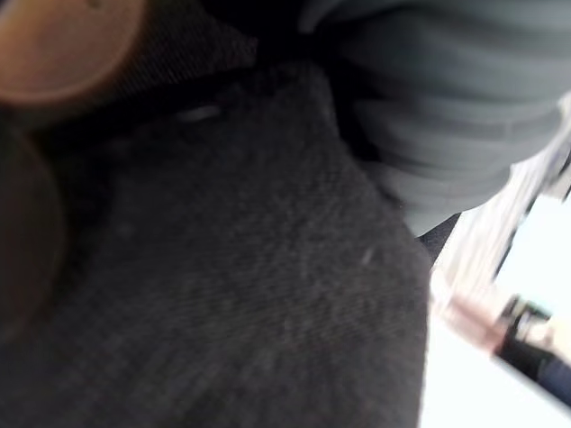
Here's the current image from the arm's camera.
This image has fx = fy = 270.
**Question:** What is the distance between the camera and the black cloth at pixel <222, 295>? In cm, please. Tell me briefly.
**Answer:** 5.1 centimeters.

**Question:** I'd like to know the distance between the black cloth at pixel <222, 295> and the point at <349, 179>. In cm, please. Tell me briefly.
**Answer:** Roughly 4.0 centimeters in a straight line.

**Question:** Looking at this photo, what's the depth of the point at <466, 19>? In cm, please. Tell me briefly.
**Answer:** Depth: 4.6 centimeters.

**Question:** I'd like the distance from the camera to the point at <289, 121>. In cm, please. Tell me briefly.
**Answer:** Roughly 6.6 centimeters from the viewpoint.

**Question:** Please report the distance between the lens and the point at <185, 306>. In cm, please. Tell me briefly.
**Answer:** It's about 4.9 centimeters away.

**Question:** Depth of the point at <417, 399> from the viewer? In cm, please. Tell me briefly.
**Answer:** The point at <417, 399> sits about 5.9 centimeters away.

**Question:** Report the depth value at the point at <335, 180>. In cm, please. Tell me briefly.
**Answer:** Its depth is about 6.6 centimeters.

